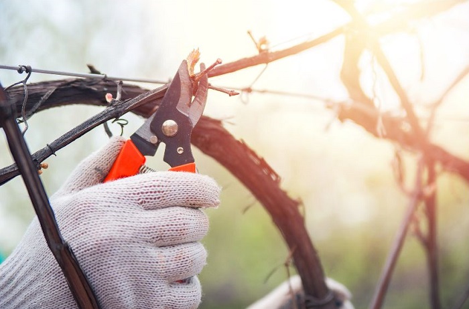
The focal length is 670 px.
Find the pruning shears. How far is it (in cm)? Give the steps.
Position in the image: (167, 128)
Edge pixels: (105, 182), (206, 73)
Span in pixels = sqrt((206 - 105)**2 + (182 - 73)**2) = 149 px
Actual span ~ 8.3 cm
Depth = focal length * actual span / span in pixels = 670 * 8.3 / 149 = 37.3 cm
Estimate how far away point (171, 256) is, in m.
0.363
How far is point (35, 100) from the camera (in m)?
0.408
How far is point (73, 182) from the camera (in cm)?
39.3
